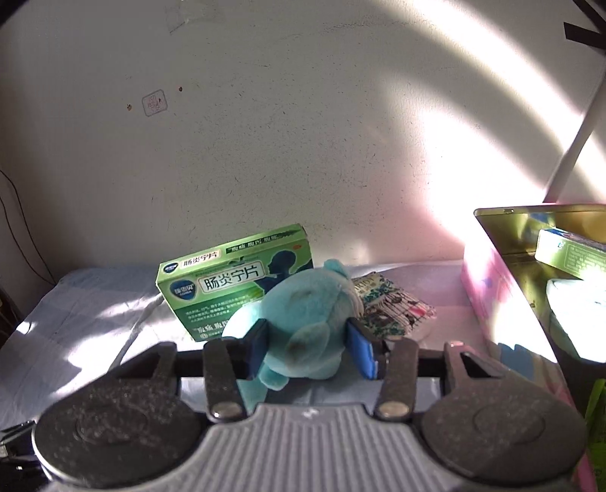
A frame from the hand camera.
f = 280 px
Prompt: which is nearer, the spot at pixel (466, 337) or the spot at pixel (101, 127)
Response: The spot at pixel (466, 337).

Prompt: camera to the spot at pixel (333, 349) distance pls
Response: 0.128 meters.

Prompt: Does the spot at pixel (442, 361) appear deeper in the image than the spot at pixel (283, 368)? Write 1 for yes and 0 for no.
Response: 0

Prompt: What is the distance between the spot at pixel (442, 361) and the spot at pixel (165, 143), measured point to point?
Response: 0.306 meters.

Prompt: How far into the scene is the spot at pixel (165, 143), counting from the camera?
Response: 0.253 meters.

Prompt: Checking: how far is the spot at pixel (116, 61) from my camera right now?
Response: 0.193 meters.

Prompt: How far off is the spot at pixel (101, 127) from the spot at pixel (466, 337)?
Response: 0.445 meters.

